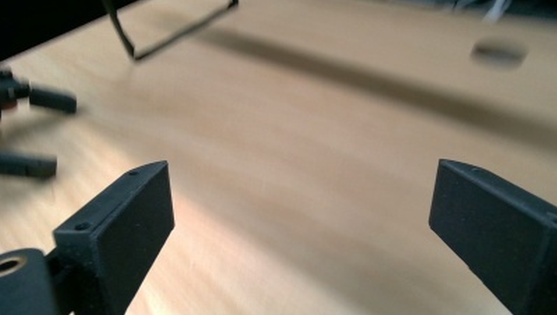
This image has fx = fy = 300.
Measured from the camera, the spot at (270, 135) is 30.0 cm away.
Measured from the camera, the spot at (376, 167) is 26.2 cm away.
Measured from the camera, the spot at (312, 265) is 21.0 cm away.
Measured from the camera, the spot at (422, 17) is 44.0 cm away.
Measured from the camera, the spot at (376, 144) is 28.1 cm away.
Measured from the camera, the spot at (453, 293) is 19.1 cm away.
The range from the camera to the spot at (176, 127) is 31.7 cm.
